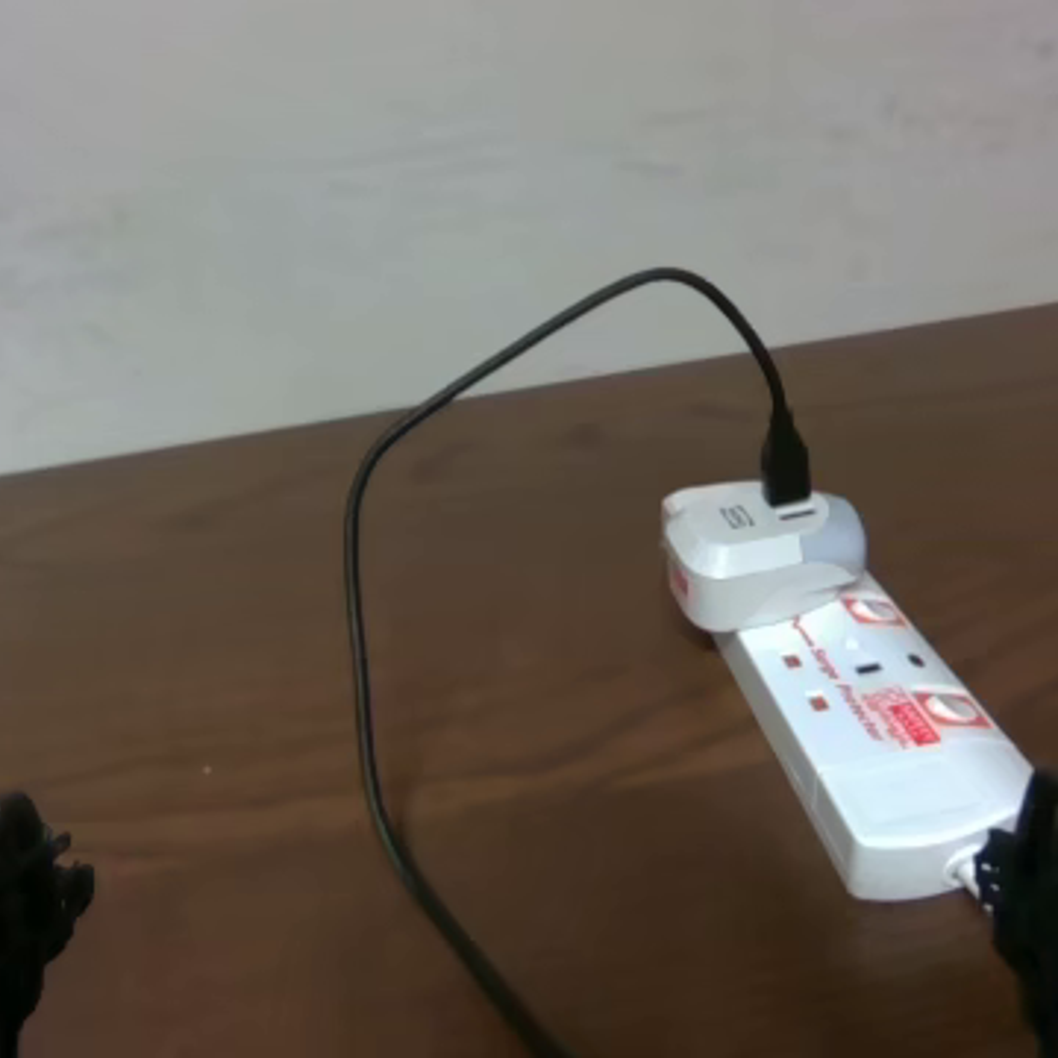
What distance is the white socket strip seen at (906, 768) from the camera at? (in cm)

28.0 cm

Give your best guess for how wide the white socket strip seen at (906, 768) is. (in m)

0.065 m

